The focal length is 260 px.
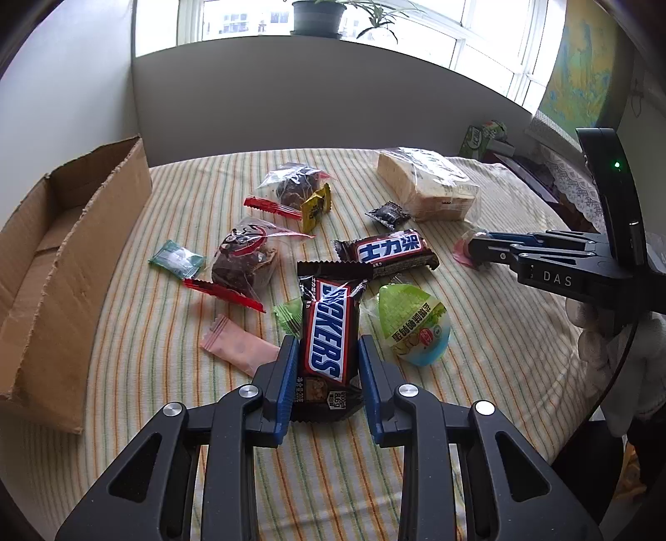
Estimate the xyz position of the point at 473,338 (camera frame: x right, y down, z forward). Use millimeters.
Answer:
(99, 43, 153)

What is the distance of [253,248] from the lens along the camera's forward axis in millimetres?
141

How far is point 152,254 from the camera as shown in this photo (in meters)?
0.17

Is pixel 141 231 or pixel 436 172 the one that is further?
pixel 436 172

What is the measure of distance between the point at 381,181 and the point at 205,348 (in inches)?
9.67

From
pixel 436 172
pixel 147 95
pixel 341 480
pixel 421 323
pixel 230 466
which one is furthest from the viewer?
pixel 147 95

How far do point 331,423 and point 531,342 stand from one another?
0.554 feet

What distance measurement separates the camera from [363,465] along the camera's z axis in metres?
0.10

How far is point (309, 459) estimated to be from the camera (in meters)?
0.10

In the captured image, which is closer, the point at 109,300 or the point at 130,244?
the point at 109,300

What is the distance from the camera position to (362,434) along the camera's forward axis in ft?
0.36

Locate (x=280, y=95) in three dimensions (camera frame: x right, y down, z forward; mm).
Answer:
(-128, -484, 555)

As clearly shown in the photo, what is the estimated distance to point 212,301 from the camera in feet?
0.49

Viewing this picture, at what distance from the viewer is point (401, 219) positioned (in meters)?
0.23

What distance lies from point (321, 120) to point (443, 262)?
63.3 centimetres

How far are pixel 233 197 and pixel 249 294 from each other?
4.93 inches

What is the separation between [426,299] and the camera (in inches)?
5.53

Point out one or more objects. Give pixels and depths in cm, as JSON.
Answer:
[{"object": "desk", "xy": [499, 374], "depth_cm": 13.6}]
